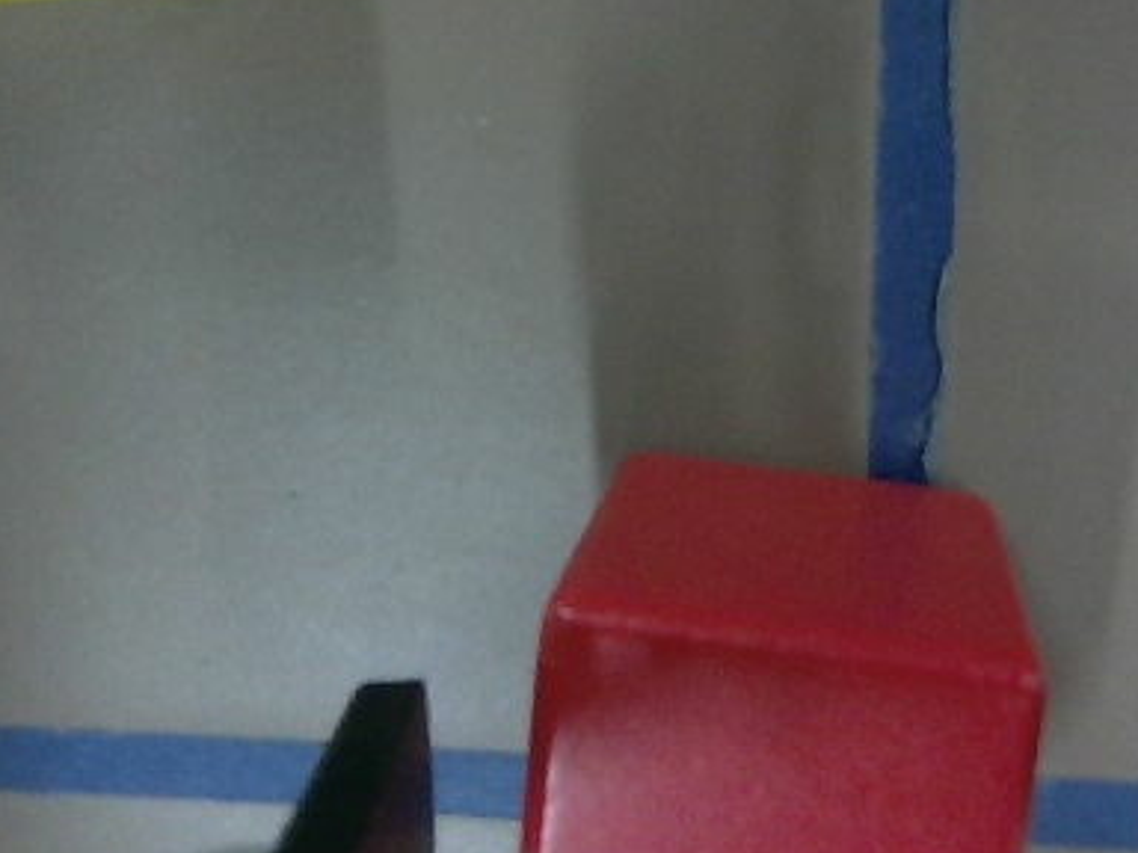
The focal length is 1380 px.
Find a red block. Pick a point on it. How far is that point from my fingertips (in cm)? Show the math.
Where the fingertips would meet: pixel (783, 721), depth ≈ 16.0 cm
Red block: pixel (789, 682), depth ≈ 13.4 cm
Ahead = object depth - fingertip depth = 13.4 - 16.0 = -2.6 cm
Right of the fingertips ≈ -0.1 cm
Down from the fingertips ≈ -1.3 cm
Straight-line distance = √(ahead² + right² + down²) = √((-2.6)² + (-0.1)² + (-1.3)²) = 2.9 cm
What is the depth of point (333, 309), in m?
0.183
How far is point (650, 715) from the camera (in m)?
0.135
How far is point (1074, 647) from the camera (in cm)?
18.0
